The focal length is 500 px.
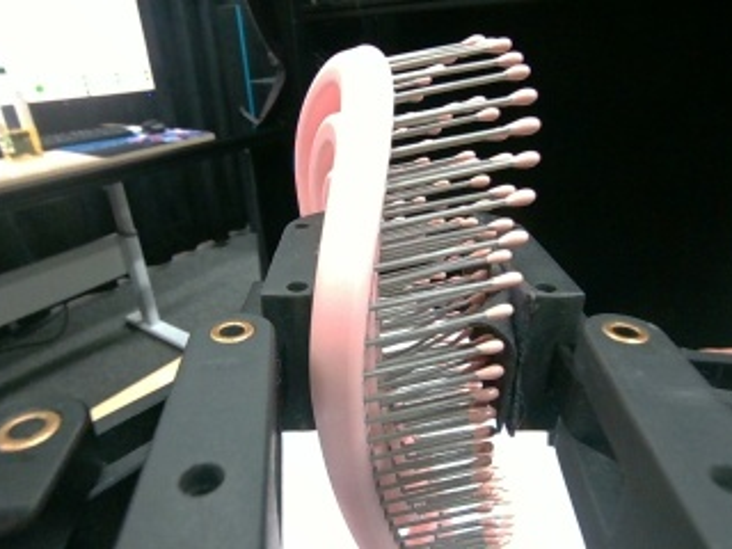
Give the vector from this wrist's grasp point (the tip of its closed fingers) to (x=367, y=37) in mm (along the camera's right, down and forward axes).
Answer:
(-8, -623, 1170)

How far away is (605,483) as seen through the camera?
7.4cm

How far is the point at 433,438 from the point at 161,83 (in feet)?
7.745

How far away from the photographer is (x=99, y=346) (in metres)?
1.727

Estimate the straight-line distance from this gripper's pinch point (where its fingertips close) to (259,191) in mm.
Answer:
1381

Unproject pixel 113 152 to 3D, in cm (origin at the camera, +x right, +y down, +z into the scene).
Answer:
(-61.6, -29.8, 119.9)

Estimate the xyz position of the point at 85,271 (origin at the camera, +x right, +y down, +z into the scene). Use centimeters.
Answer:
(-91.8, -1.1, 161.2)

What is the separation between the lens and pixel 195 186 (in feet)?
7.370

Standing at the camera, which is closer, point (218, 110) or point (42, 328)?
point (42, 328)

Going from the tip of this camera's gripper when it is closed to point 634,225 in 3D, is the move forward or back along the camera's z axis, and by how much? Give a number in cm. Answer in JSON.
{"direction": "forward", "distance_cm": 74.6}

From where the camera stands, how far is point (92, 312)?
6.426 feet

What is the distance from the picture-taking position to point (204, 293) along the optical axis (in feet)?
6.490

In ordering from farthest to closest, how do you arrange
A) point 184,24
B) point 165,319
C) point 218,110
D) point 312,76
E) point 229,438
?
point 218,110, point 184,24, point 165,319, point 312,76, point 229,438

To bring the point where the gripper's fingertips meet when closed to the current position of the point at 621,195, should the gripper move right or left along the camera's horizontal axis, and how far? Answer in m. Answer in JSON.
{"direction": "right", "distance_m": 0.435}

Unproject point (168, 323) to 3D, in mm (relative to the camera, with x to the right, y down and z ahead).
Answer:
(-713, 177, 1781)

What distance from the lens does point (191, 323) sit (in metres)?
1.771

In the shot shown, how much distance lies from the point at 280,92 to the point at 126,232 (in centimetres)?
70.4

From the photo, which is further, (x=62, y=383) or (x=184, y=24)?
(x=184, y=24)

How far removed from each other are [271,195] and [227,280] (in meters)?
0.748

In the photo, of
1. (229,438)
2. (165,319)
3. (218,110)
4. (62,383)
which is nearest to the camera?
(229,438)

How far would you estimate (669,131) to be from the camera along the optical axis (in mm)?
785

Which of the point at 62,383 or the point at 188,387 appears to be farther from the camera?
the point at 62,383

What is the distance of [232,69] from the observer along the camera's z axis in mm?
2240

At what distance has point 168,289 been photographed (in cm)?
202.5

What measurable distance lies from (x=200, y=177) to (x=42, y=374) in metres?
1.049

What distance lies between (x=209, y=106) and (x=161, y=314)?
1.030m

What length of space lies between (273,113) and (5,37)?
70.1 centimetres
